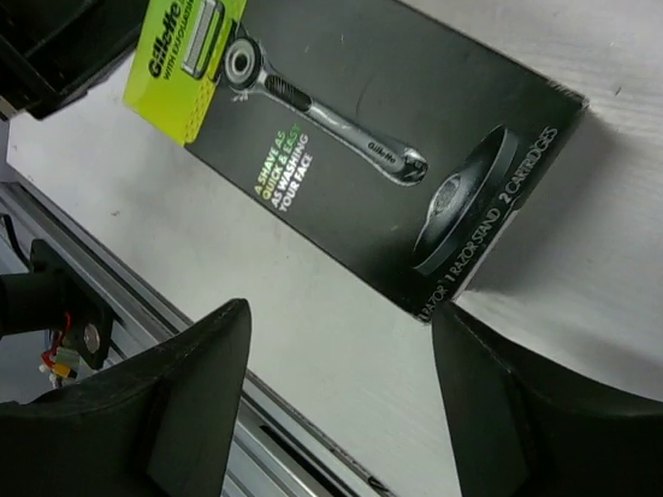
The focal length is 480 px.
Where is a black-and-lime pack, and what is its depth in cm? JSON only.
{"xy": [396, 141], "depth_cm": 16.5}
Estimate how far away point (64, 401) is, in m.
0.07
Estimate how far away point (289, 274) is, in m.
0.30
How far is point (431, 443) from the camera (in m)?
0.24
